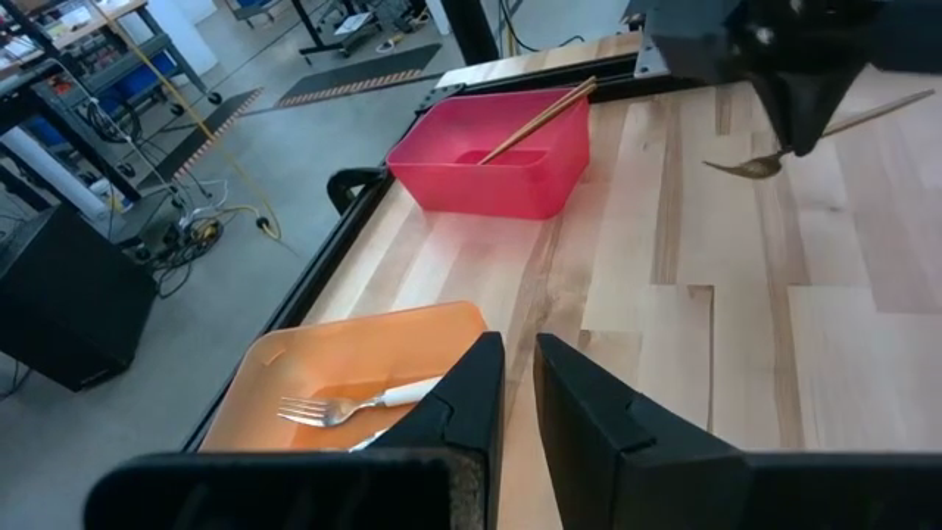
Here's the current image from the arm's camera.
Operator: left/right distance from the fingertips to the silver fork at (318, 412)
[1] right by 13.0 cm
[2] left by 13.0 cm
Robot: 2
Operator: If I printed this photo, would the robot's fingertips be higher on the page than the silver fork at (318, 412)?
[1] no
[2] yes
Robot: 2
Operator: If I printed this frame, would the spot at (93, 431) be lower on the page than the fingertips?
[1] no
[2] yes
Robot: 2
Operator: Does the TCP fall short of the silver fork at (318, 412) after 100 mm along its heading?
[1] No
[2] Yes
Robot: 2
